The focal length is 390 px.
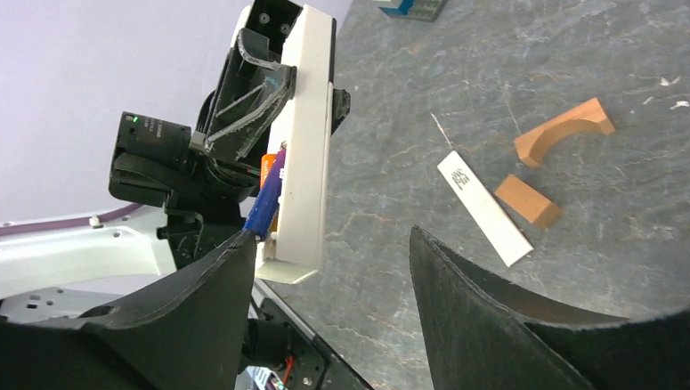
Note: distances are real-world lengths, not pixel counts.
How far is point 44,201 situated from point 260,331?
0.43 m

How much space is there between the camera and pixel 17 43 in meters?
0.56

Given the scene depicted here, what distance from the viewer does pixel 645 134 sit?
31.7 cm

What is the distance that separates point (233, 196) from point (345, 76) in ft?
1.47

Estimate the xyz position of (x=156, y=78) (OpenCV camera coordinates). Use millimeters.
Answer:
(-334, -206, 667)

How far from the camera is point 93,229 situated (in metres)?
0.33

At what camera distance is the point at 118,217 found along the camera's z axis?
34.3 cm

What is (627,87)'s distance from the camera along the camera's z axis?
1.113 ft

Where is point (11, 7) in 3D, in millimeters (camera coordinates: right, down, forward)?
(-488, -274, 544)

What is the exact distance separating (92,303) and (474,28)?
0.56m

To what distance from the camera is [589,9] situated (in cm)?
39.2

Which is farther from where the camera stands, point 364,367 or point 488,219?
point 364,367

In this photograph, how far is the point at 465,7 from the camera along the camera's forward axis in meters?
0.53

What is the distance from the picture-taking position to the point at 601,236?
31.6cm

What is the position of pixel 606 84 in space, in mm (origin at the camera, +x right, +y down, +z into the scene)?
(239, -101, 354)

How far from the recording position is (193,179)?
0.33 metres

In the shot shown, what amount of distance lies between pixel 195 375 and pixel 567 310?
3.07 inches

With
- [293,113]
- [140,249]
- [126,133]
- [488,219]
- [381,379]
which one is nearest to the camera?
[293,113]

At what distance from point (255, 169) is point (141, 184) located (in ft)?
0.41

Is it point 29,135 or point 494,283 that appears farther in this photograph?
point 29,135

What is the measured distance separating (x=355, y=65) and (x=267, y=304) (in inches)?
17.61

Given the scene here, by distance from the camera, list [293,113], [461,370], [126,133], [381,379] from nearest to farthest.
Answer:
1. [461,370]
2. [293,113]
3. [126,133]
4. [381,379]

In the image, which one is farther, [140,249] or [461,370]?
[140,249]
